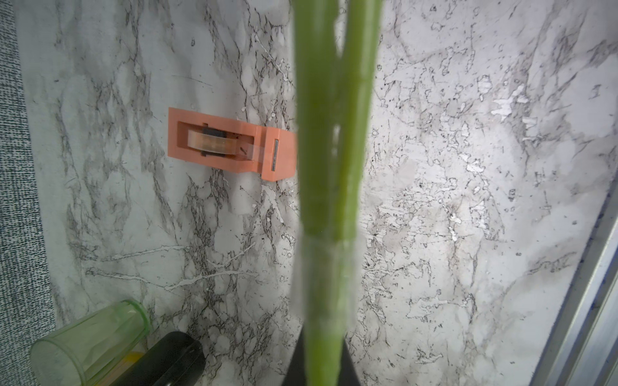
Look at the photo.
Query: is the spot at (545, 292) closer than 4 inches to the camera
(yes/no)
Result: No
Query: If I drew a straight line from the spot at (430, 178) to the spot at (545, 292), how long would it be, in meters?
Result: Approximately 0.151 meters
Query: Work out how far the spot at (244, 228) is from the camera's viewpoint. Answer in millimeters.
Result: Approximately 264 millimeters
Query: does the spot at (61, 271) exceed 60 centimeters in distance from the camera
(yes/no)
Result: No
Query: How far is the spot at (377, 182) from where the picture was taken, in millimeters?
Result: Approximately 223 millimeters
